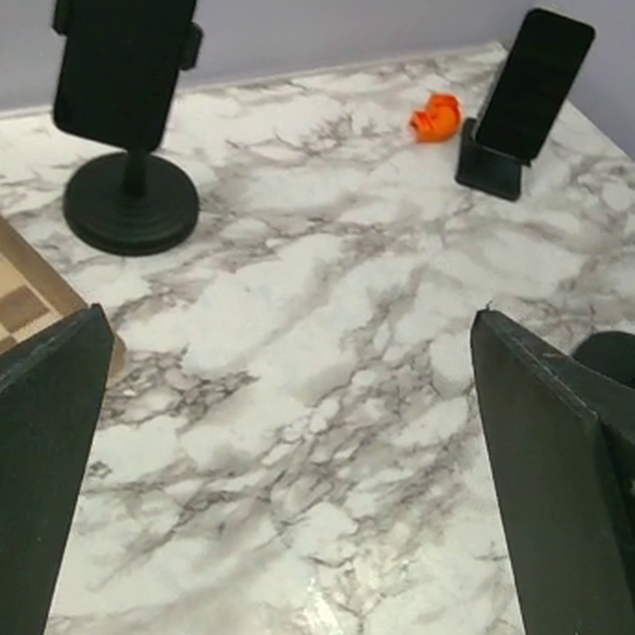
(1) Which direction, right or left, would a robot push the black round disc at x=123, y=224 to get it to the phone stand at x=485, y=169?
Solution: right
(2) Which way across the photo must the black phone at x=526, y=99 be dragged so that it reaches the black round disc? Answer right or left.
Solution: left
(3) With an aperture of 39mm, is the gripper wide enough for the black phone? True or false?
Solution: false
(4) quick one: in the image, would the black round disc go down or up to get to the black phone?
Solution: up
